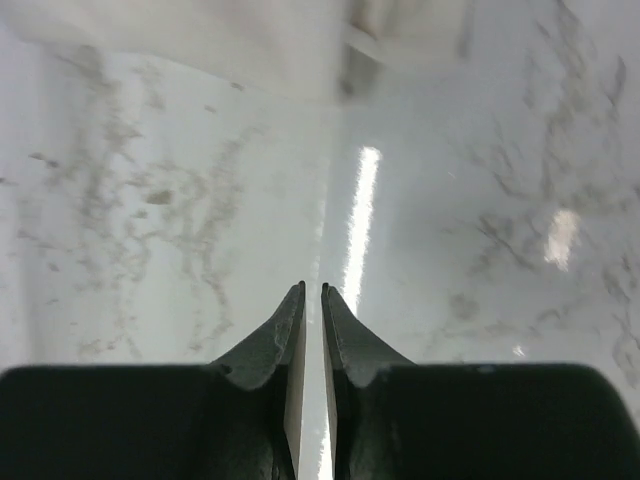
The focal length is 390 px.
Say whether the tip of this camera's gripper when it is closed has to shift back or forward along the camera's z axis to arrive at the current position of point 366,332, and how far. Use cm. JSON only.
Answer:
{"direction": "back", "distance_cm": 5.1}

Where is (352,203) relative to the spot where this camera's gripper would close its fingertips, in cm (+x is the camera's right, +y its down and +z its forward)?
(1.9, -3.9, 4.6)

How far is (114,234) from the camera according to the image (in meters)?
0.281

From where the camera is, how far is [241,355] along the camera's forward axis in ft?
0.275

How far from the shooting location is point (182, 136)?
0.760ft

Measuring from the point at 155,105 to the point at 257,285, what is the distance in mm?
125

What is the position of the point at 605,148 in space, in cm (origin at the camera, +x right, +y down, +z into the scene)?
(10.8, -3.5, 14.5)

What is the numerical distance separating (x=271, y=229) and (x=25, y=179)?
0.235m

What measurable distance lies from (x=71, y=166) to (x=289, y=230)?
186 mm

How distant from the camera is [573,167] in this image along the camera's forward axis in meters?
0.151

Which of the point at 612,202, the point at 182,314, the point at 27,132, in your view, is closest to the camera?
the point at 612,202

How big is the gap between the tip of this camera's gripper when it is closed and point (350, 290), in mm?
61

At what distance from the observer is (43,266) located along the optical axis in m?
0.333

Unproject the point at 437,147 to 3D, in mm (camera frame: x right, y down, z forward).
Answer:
(52, -41, 171)

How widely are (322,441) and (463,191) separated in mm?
173

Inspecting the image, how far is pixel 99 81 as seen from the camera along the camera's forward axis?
25.1cm

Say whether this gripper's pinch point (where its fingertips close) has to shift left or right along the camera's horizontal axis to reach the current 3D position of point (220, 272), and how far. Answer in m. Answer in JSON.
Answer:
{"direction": "left", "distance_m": 0.059}

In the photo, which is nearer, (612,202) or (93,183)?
(612,202)

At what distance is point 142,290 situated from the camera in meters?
0.282

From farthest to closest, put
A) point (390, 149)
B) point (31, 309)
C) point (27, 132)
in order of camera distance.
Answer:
point (31, 309), point (27, 132), point (390, 149)

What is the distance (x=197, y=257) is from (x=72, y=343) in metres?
0.185

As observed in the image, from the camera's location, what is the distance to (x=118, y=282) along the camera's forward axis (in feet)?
0.958

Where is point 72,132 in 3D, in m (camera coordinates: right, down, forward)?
(-0.174, -0.077, 0.274)

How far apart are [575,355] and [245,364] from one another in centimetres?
15.5

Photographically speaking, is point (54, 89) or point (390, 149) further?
point (54, 89)

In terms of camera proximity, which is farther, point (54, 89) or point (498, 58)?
point (54, 89)

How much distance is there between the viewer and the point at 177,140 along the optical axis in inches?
9.21
